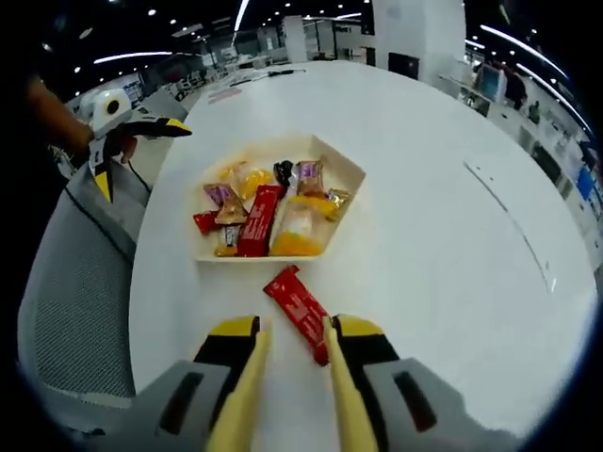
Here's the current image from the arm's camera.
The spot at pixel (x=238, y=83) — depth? 78.8 cm.
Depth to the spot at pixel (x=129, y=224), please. 25.4 cm.
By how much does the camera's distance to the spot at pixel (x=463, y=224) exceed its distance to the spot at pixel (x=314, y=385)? 6.6 cm.
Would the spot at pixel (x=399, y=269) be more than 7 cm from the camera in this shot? Yep.
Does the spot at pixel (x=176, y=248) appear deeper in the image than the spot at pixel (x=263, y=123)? Nope.
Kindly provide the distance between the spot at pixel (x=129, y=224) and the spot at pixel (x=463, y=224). 50.9 cm.
